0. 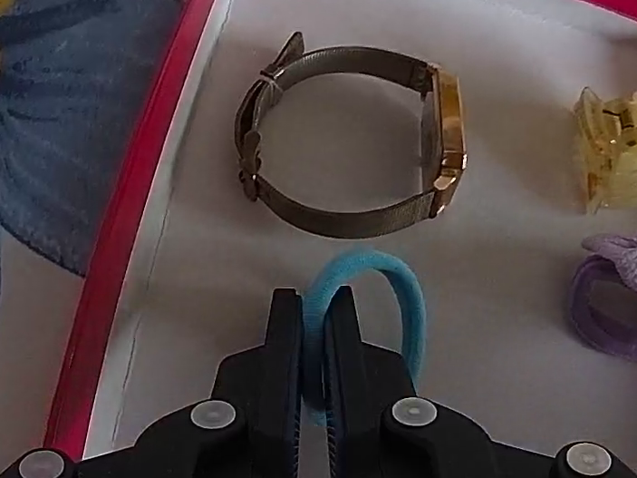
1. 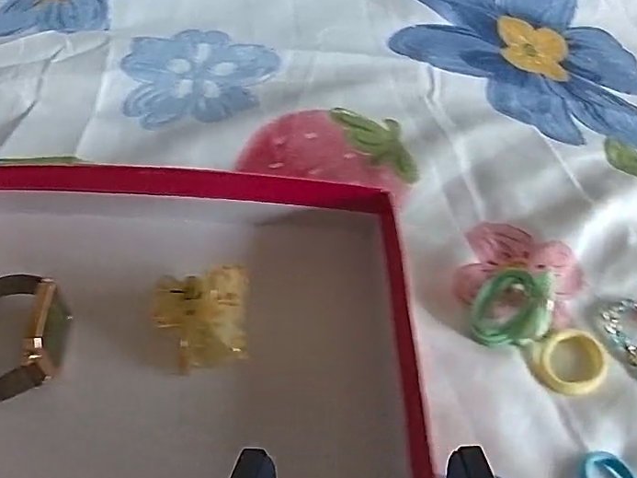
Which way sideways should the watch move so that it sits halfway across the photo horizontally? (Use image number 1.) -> right
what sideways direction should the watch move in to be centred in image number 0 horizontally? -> left
